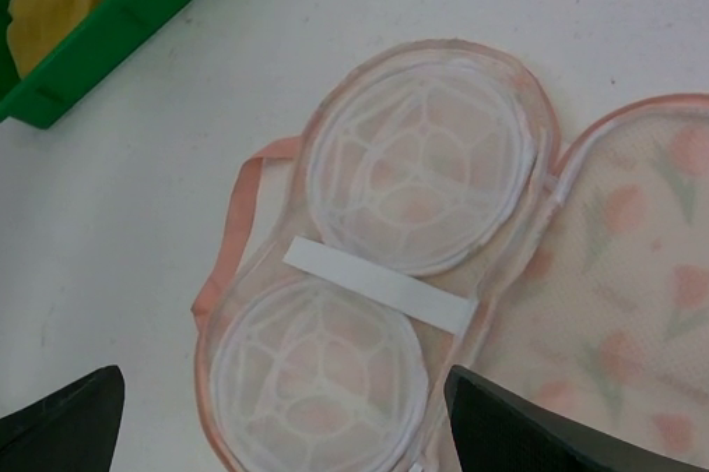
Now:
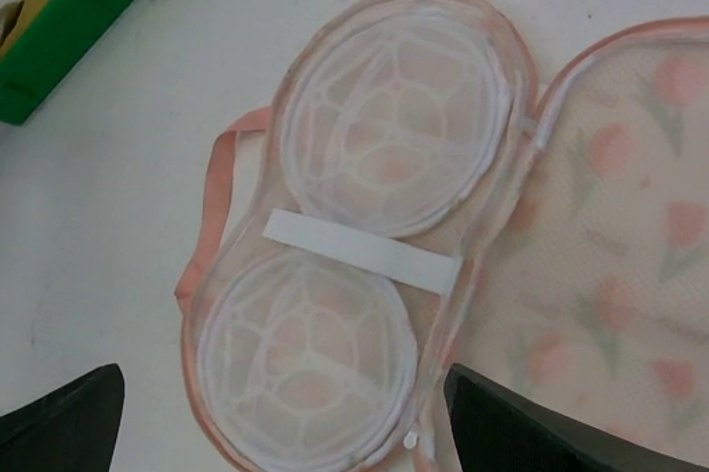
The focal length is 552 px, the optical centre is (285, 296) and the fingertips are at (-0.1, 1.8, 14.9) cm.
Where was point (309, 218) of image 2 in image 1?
[330, 249]
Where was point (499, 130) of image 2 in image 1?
[522, 182]
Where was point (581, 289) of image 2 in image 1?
[590, 341]
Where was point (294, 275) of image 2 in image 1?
[311, 303]
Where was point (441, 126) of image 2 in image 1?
[464, 172]
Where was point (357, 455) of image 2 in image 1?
out of view
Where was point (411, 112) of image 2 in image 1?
[436, 156]
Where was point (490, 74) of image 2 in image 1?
[515, 128]
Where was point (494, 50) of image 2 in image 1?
[521, 106]
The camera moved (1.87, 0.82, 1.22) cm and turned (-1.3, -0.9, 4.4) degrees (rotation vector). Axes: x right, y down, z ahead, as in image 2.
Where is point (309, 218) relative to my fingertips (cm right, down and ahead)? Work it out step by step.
Same point in image 1: (330, 249)
Lens distortion: small
With the camera's turn undone = (330, 249) rotated by (1.3, 0.9, -4.4) degrees = (335, 233)
Disparity in x = 335 - 309 = 26 px
Pixels from centre = 335 - 285 = 50 px
Depth = (focal length * move right - pixels from centre * move ahead) / disparity = (552 * 1.87 - 50 * 1.22) / 26 = (1032.24 - 61) / 26 = 971.24 / 26 = 37.4 cm
Right of the camera = (x - centre x) * depth / focal length = (309 - 285) * 37.4 / 552 = 1.6 cm
Down from the camera = (y - centre y) * depth / focal length = (218 - 296) * 37.4 / 552 = -5.3 cm
From the fingertips = (right, down, depth) - fingertips = (1.6, -5.3, 37.4) - (-0.1, 1.8, 14.9) = (1.7, -7.1, 22.5) cm
Between the fingers? no
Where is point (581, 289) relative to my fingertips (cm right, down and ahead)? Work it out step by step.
Same point in image 1: (590, 341)
Lens distortion: small
With the camera's turn undone = (590, 341) rotated by (1.3, 0.9, -4.4) degrees = (603, 305)
Disparity in x = 603 - 581 = 22 px
Pixels from centre = 603 - 285 = 318 px
Depth = (focal length * move right - pixels from centre * move ahead) / disparity = (552 * 1.87 - 318 * 1.22) / 22 = (1032.24 - 387.96) / 22 = 644.28 / 22 = 29.3 cm
Right of the camera ≈ 16.0 cm
Down from the camera ≈ -0.4 cm
From the fingertips = (right, down, depth) - fingertips = (16.0, -0.4, 29.3) - (-0.1, 1.8, 14.9) = (16.1, -2.2, 14.4) cm
Between the fingers? no
